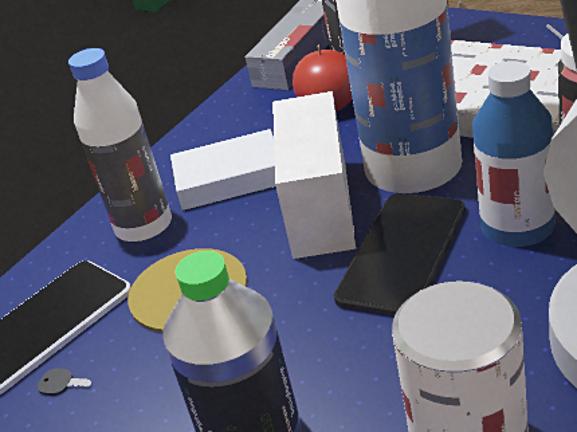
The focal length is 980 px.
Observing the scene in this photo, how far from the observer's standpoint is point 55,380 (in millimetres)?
746

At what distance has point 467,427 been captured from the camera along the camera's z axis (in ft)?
1.865

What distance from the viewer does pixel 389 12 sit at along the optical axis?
29.81 inches

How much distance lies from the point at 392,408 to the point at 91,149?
33.8cm

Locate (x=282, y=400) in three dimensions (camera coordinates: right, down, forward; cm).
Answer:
(-0.4, 11.7, 62.5)

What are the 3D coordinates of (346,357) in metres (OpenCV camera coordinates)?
(0.042, 0.103, 0.714)

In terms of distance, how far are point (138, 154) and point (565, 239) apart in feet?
1.171

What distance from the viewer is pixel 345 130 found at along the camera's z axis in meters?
0.960

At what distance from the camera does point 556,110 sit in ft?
2.853

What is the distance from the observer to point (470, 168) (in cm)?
87.2

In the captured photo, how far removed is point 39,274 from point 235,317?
13.27 inches

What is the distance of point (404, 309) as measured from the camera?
0.582 metres

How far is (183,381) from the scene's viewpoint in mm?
605

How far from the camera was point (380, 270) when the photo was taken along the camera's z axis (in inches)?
30.37

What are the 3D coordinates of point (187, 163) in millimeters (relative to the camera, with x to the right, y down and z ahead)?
(-95, -50, 922)

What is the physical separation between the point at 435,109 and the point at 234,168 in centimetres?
19.6
